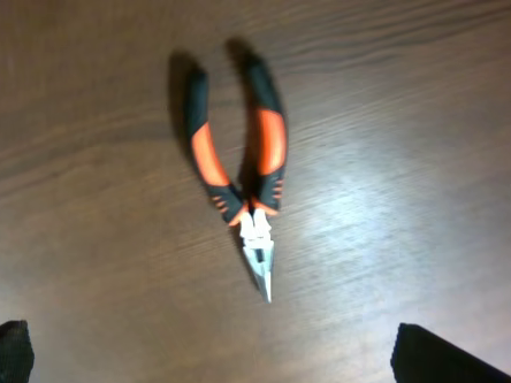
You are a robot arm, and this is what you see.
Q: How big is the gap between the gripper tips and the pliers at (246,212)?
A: 136mm
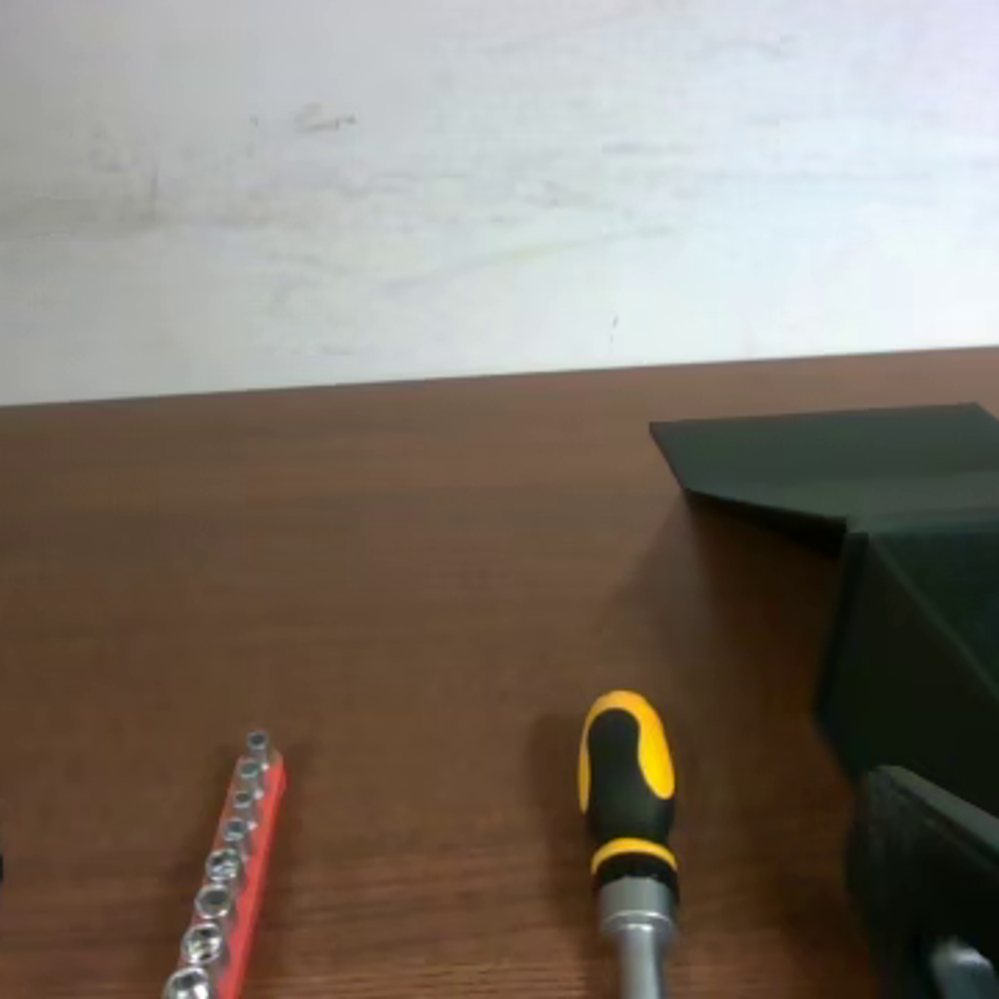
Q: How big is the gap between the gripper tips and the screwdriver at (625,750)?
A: 209mm
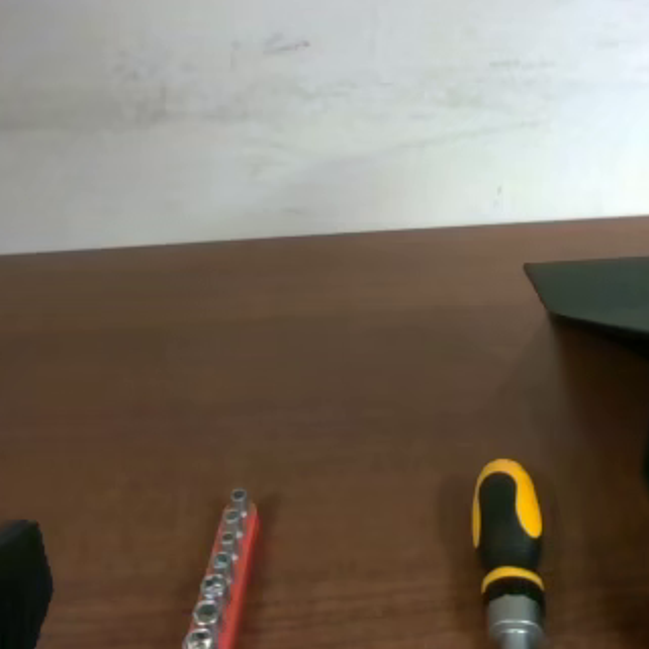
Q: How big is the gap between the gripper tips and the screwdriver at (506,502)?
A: 209mm
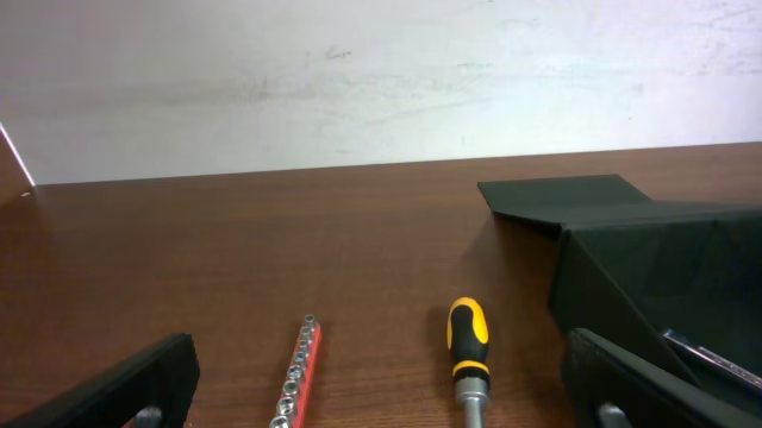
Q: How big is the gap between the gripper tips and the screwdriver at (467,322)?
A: 209mm
